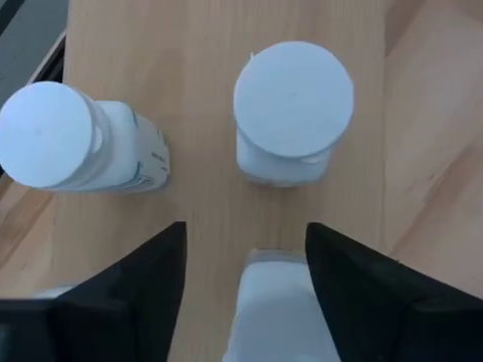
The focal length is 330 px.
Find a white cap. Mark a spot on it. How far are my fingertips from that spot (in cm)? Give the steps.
Where the fingertips would meet: pixel (251, 240), depth: about 11.0 cm
White cap: pixel (43, 130), depth: about 11.5 cm
Forward = object depth - fingertip depth = 11.5 - 11.0 = 0.5 cm
Right of the fingertips: about -7.3 cm
Down from the fingertips: about -3.8 cm
Straight-line distance = sqrt(forward^2 + right^2 + down^2) = sqrt(0.5^2 + (-7.3)^2 + (-3.8)^2) = 8.2 cm
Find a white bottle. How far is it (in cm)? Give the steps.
Location: (76, 145)
Edge pixels: (80, 190), (83, 93)
Span in pixels = sqrt((83 - 80)^2 + (190 - 93)^2) = 97 px
Actual span: about 3.6 cm
Distance from the camera = focal length * actual span / span in pixels = 330 * 3.6 / 97 = 12.2 cm
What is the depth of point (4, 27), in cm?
134.3
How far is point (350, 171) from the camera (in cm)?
18.3
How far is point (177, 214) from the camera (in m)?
0.193
